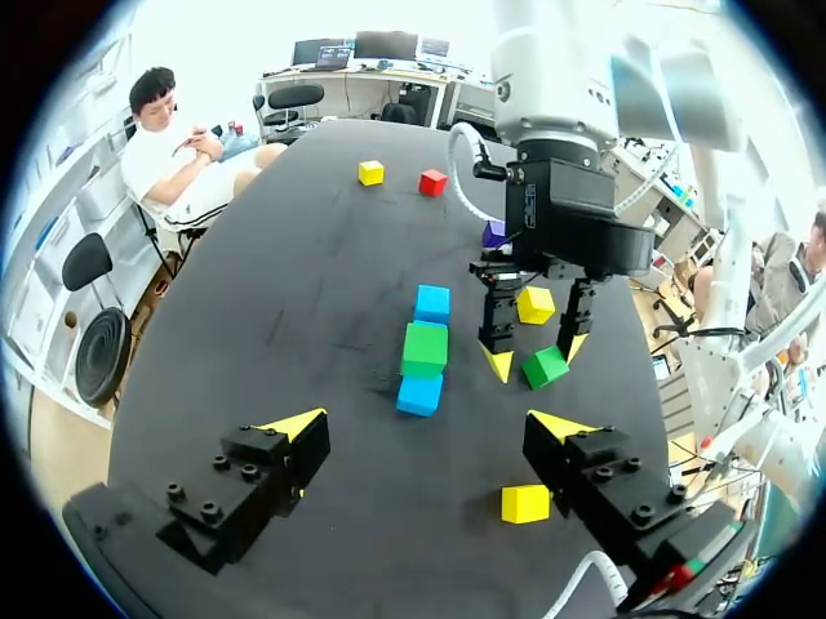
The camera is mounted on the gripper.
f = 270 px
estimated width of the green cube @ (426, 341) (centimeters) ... 3.1
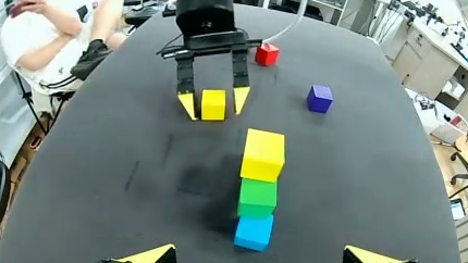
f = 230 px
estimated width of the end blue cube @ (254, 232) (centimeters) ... 3.0
